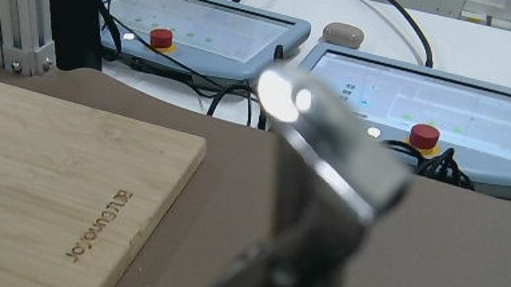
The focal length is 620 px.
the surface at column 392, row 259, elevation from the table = 0 mm.
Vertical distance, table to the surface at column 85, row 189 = 15 mm.
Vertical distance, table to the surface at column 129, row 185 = 15 mm.
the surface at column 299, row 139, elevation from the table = 185 mm.
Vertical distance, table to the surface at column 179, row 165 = 16 mm.
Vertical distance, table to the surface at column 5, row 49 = 22 mm.
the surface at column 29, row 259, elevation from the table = 16 mm.
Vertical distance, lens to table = 257 mm.
